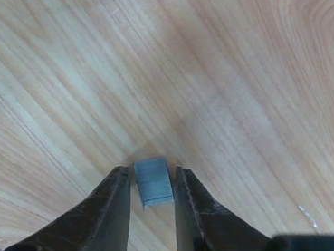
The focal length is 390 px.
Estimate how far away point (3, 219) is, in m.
0.156
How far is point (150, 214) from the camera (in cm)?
15.7
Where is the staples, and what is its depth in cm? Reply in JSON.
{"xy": [155, 180], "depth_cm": 15.1}
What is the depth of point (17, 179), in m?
0.152
